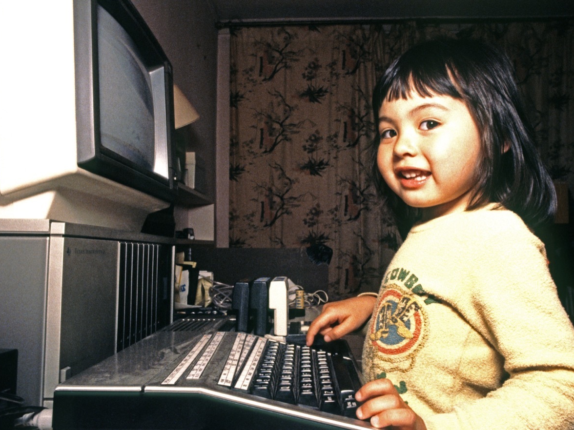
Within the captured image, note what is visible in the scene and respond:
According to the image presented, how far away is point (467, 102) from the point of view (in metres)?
0.71

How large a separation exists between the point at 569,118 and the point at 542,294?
3369mm

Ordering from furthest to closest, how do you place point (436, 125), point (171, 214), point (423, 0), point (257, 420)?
point (423, 0) > point (171, 214) > point (436, 125) > point (257, 420)

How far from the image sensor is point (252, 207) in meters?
3.29

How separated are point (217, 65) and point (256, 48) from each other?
33 cm

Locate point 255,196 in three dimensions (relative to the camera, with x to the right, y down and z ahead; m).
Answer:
(-0.25, -0.14, 3.29)

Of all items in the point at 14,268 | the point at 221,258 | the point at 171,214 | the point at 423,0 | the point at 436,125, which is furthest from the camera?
the point at 423,0

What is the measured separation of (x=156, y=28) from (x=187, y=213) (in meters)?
1.02

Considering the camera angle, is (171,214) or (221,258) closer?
(171,214)

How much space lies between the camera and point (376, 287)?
3217 millimetres

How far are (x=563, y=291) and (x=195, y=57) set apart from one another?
2880 mm

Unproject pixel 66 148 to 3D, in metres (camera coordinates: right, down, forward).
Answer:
(-0.30, -0.09, 0.57)

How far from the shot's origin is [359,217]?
3262mm

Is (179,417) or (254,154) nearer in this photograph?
(179,417)

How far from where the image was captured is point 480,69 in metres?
0.73

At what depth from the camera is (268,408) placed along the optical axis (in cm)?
42

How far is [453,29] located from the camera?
334cm

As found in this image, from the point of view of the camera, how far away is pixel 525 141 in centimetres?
73

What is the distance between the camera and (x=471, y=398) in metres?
0.63

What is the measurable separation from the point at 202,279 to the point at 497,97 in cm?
112

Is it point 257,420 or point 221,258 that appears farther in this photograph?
point 221,258

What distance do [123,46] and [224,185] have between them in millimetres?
2542

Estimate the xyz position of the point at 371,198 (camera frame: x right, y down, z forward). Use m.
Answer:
(0.65, -0.13, 3.25)
